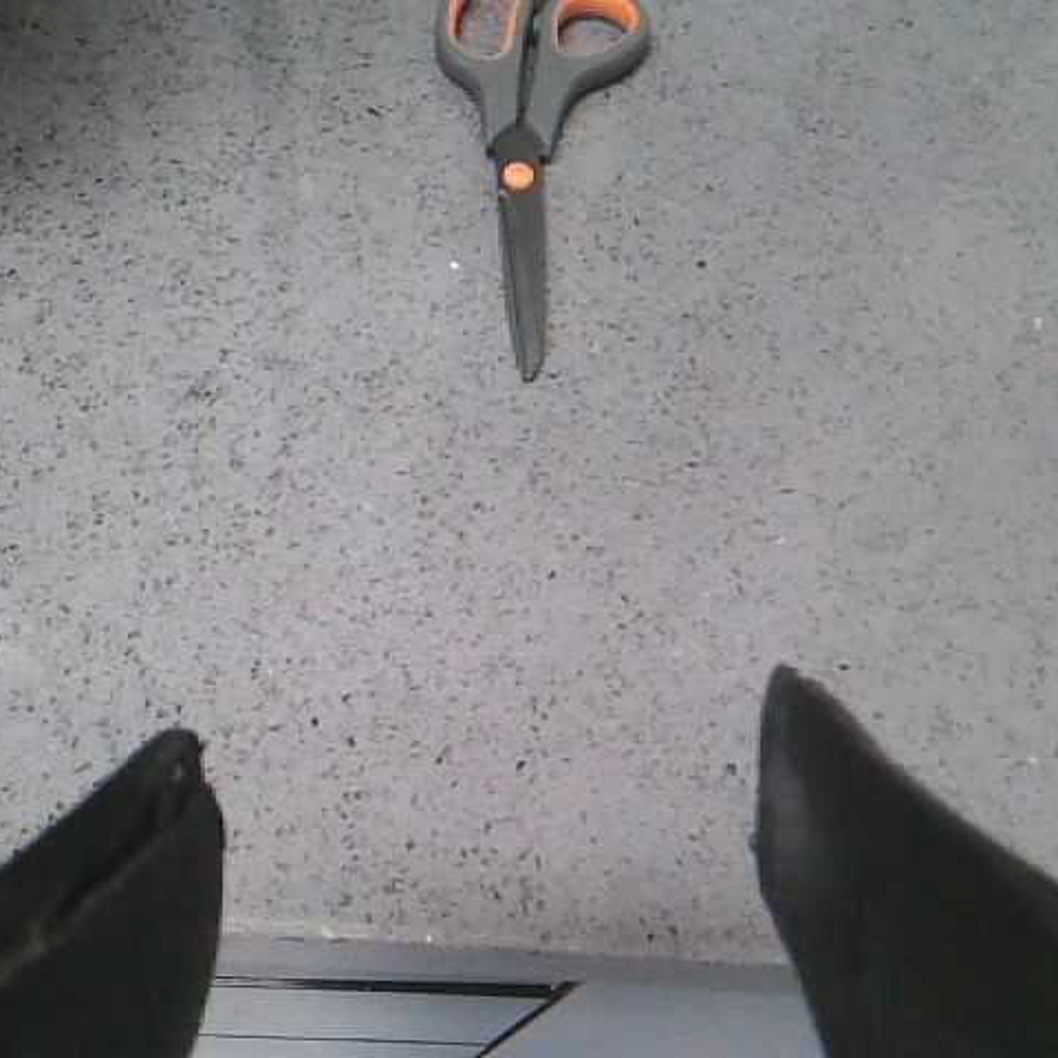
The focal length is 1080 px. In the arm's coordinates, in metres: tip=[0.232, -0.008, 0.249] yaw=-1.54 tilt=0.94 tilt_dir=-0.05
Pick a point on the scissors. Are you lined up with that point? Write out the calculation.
Scissors: at (527, 135)
Where the gripper would land if lowered vertically: (437, 1014)
Gap right in the picture ≈ 0.029 m
Gap up in the picture ≈ 0.274 m
Picture right, in the arm's axes = (cos(yaw), sin(yaw)) = (cos(-1.54), sin(-1.54)) = (0.031, -1.000)
Picture up, in the arm's axes = (-sin(yaw), cos(yaw)) = (1.000, 0.031)
Move = gap right × picture right + gap up × picture up = 0.029 × (0.031, -1.000) + 0.274 × (1.000, 0.031) = (0.275, -0.021) m
Goal = tip + move = (0.232, -0.008) + (0.275, -0.021) = (0.507, -0.029) m
Distance to move = √(0.275² + (-0.021)²) = 0.276 m
Lined up (within 0.02 m)? 0.276 ≥ 0.02, so no
